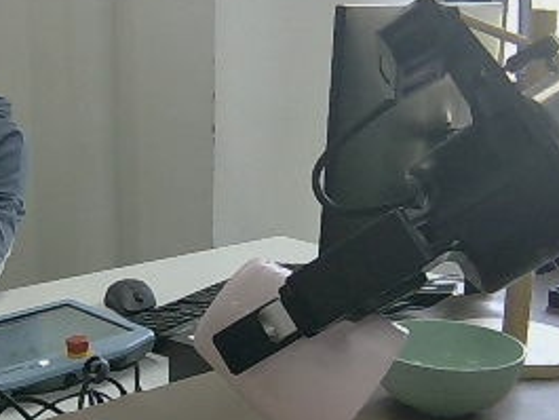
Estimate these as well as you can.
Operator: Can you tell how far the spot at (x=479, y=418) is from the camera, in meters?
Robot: 0.866
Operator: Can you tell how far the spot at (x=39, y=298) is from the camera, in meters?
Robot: 1.488
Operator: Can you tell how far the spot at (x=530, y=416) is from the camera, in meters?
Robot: 0.876
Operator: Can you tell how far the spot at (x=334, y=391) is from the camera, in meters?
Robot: 0.455
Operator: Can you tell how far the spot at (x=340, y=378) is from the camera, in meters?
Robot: 0.455
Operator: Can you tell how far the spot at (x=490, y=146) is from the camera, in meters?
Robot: 0.421
